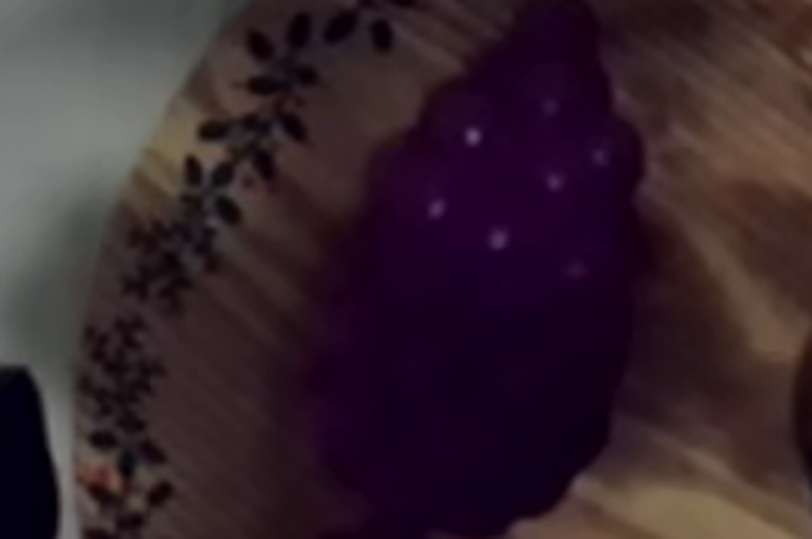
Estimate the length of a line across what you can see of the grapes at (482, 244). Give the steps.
Actual span ≈ 10.4 cm
Opposite edges: (459, 537), (499, 40)
Span in the image = √((499 - 459)² + (537 - 40)²) = 499 px
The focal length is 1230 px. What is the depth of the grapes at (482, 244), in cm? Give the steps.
Depth = focal length × actual span / span in the image = 1230 × 10.4 / 499 = 25.6 cm
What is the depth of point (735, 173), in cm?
27.3
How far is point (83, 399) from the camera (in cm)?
27.6
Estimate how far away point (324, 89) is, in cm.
27.8
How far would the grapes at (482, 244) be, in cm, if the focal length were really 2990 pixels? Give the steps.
Depth = focal length × actual span / span in the image = 2990 × 10.4 / 499 = 62.3 cm
